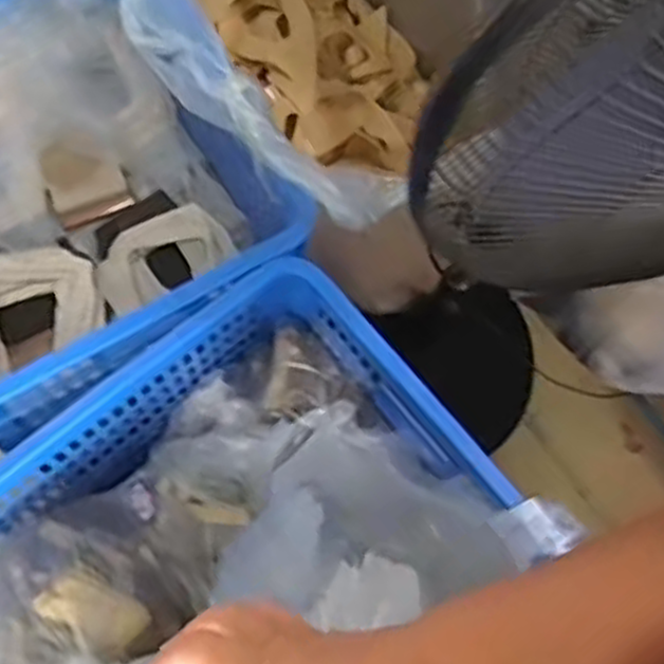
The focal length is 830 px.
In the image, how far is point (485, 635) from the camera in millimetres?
417

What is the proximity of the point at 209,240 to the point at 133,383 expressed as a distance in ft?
0.896

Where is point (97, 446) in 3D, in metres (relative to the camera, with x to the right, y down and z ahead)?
(-0.237, 0.112, 0.844)

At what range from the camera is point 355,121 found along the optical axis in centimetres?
113.3

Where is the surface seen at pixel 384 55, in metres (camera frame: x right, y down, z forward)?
(0.077, -0.410, 1.182)

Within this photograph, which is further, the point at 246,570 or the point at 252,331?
the point at 252,331

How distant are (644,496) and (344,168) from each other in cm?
69.7

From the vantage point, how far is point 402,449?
83.5 centimetres

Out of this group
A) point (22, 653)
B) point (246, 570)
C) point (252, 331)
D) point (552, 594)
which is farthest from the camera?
point (252, 331)

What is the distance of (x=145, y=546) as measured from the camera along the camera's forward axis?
32.04 inches

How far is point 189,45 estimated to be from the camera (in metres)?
0.836

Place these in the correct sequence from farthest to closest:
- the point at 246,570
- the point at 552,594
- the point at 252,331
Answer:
the point at 252,331 > the point at 246,570 > the point at 552,594

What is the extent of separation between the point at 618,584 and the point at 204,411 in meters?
0.555

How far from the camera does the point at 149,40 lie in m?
0.895

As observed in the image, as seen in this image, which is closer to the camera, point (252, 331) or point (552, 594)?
point (552, 594)

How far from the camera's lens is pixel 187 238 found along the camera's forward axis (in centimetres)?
105.3

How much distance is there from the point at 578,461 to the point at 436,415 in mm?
680

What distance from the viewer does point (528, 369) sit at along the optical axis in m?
1.206

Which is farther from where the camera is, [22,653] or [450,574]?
[22,653]

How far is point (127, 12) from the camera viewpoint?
90.5 centimetres

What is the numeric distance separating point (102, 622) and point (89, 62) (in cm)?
73.5

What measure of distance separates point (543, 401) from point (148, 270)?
2.235 feet

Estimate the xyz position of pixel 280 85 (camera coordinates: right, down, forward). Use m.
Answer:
(-0.072, -0.344, 1.108)
